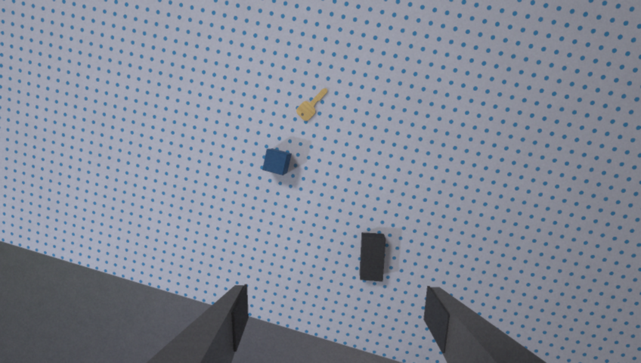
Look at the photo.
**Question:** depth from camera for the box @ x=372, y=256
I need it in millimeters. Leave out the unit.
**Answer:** 367

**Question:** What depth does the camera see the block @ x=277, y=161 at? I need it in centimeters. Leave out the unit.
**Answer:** 35.2

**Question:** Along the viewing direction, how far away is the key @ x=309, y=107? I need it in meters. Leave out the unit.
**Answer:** 0.362

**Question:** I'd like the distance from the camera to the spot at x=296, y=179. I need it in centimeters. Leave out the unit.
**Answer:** 38.3

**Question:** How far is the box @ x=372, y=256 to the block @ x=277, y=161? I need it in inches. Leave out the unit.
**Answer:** 7.3

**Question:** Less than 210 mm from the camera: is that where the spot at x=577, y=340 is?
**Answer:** No.

